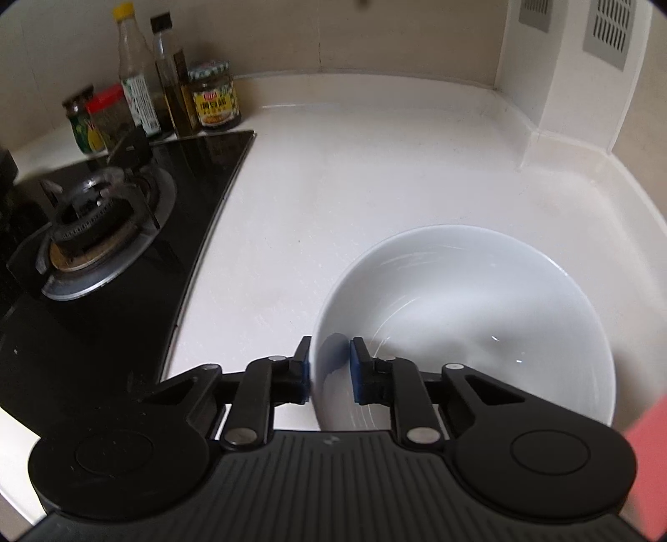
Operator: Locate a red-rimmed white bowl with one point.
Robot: Not visible.
Operator: What depth would a depth sensor at the camera report for the pale countertop at (334, 175) in m?
Robot: 0.319
Operator: Give the pixel coordinates of the white bowl.
Robot: (480, 317)
